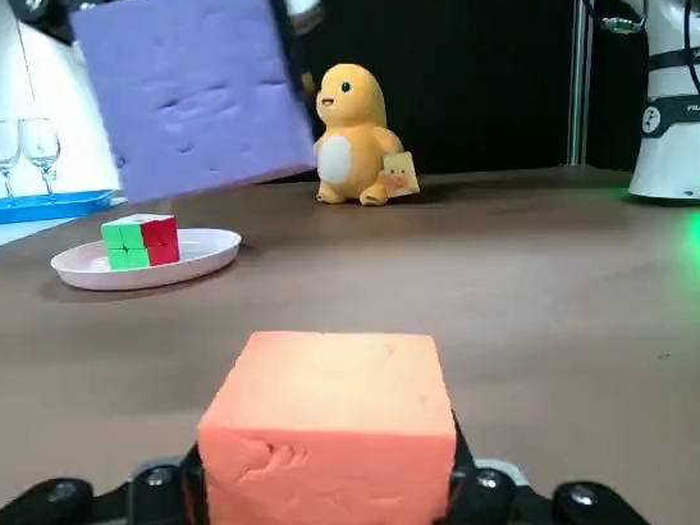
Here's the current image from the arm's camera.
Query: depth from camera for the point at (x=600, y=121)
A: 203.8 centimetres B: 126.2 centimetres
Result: B
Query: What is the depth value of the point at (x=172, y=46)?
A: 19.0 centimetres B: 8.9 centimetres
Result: A
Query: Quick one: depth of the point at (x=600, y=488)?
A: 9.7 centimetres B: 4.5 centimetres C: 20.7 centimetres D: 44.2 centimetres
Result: A
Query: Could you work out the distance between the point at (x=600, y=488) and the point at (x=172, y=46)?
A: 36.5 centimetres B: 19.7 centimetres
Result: B
